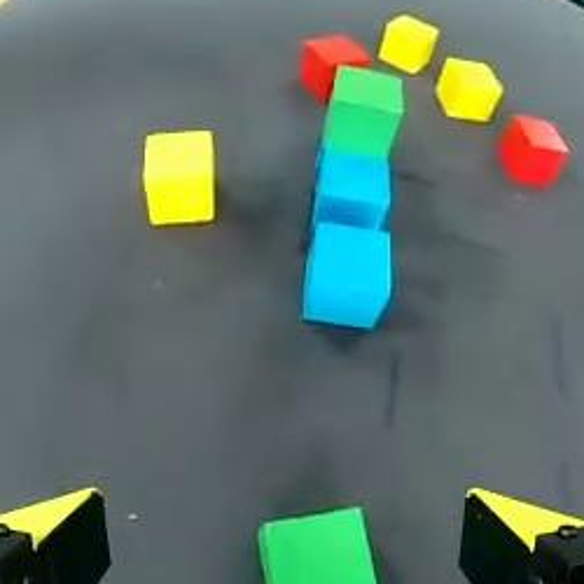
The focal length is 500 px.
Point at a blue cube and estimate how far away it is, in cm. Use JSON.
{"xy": [346, 281], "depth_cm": 18.2}
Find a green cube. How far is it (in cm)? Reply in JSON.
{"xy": [316, 557], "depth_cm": 13.2}
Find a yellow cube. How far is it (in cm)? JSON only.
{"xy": [181, 155], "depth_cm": 20.2}
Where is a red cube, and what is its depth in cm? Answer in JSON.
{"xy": [533, 153], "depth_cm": 25.2}
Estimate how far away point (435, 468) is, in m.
0.18
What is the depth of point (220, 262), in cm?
21.4
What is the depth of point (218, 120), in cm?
26.2
